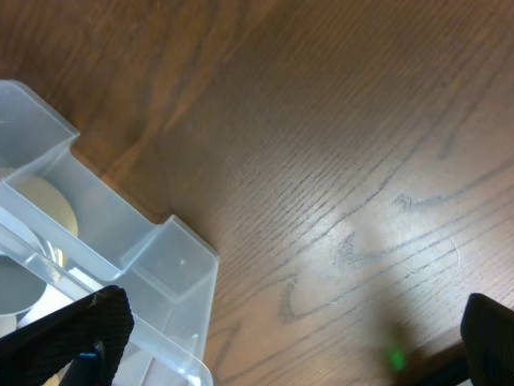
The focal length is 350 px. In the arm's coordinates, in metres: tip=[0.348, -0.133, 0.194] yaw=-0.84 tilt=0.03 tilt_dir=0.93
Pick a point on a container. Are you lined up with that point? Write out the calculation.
Container: pixel (45, 216)
Going straight down, the gripper lands at: (294, 136)
Error right in the image ≈ -0.154 m
Error up in the image ≈ -0.030 m
Image right, in the arm's axes = (cos(yaw), sin(yaw)) = (cos(-0.84), sin(-0.84)) = (0.667, -0.745)
Image up, in the arm's axes = (-sin(yaw), cos(yaw)) = (0.745, 0.667)
Move = error right * image right + error up * image up = -0.154 * (0.667, -0.745) + (-0.030) * (0.745, 0.667) = (-0.125, 0.095) m
Goal = tip + move = (0.348, -0.133) + (-0.125, 0.095) = (0.223, -0.038) m
Length of the move = sqrt((-0.125)^2 + 0.095^2) = 0.157 m
Lined up (within 0.02 m)? 0.157 >= 0.02, so no
